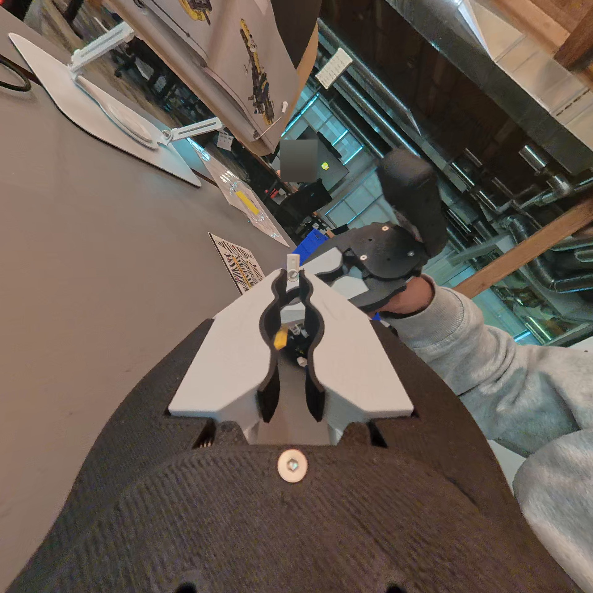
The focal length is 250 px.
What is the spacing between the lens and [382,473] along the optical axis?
0.161 ft

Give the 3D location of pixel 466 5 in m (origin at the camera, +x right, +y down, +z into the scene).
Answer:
(1.390, -2.384, 2.037)

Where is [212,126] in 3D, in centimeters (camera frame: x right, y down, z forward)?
(-13.9, -28.1, 41.1)

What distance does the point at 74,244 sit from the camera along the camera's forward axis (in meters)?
0.18

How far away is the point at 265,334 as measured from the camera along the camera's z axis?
89mm

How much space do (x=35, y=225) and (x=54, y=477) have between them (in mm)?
158

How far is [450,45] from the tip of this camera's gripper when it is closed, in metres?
3.43

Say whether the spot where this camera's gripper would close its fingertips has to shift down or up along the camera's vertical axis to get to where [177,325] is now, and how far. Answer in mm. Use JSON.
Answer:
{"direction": "down", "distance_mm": 39}

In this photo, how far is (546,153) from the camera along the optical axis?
92.16 inches

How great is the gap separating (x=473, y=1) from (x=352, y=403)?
3438mm

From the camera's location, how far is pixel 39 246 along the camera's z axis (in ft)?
0.53

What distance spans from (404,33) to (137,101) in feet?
12.13

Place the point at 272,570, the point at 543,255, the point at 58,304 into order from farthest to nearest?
the point at 543,255
the point at 58,304
the point at 272,570

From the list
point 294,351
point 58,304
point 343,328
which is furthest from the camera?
point 294,351

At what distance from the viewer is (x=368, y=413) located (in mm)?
64

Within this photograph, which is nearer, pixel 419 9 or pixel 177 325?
pixel 177 325

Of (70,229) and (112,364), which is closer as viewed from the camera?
(112,364)

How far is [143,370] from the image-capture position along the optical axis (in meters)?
0.16

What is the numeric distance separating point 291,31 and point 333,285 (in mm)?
422

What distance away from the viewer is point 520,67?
1999mm

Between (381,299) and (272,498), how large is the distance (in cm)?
19.5

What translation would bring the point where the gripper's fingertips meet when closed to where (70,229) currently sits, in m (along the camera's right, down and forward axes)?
(-0.170, -0.036, 0.034)

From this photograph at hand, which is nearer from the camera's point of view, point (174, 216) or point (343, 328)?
point (343, 328)

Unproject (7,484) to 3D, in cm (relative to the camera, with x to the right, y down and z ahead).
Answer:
(-10.7, 7.0, 9.3)

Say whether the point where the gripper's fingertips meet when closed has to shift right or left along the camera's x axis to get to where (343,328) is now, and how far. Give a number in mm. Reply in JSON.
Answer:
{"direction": "right", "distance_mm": 17}

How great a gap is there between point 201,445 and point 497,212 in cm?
508.8

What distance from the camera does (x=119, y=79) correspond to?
2.90 metres
